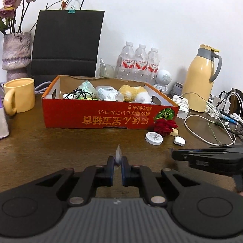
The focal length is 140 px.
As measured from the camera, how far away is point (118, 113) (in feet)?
0.994

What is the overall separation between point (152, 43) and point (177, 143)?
1.705 ft

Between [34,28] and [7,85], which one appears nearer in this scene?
[7,85]

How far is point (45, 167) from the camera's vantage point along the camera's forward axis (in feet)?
0.623

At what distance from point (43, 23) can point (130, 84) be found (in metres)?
0.411

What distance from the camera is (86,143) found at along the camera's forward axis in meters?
0.264

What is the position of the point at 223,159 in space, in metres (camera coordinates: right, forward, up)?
(0.131, 0.139, -0.048)

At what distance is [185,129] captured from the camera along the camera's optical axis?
39.5 cm

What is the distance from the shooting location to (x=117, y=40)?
0.555 meters

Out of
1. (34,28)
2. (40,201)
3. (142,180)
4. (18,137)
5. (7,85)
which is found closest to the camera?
(40,201)

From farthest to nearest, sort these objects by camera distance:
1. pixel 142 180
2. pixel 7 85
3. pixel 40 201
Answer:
1. pixel 7 85
2. pixel 142 180
3. pixel 40 201

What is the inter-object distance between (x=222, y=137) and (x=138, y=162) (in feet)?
1.218

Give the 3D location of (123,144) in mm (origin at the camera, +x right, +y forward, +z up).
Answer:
(4, 285, -46)

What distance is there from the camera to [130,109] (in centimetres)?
30.6

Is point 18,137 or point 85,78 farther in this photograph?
point 85,78

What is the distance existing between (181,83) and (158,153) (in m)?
0.572

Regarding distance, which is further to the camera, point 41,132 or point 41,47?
point 41,47

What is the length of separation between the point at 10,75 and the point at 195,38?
0.941 m

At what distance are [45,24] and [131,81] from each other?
15.87 inches

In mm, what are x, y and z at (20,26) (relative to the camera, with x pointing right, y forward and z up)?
(-361, 316, 350)

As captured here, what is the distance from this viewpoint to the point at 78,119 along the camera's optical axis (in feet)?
0.937

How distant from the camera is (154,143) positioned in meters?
0.295

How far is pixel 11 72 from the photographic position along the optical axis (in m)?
0.395
